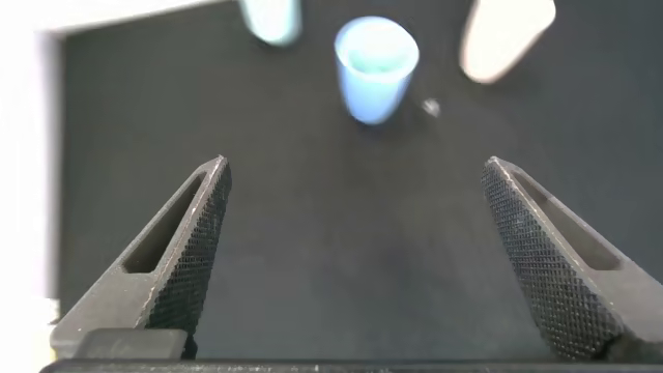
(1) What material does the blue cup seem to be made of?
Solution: Plastic
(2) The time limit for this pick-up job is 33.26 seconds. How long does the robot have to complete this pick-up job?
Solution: 33.26 seconds
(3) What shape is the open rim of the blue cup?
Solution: Round
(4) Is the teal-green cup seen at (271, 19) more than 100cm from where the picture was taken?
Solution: No.
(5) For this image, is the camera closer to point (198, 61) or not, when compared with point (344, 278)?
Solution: No.
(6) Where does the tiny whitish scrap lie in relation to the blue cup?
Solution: Just to its right
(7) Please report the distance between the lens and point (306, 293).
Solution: That's 36cm.
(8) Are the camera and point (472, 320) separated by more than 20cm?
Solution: Yes.
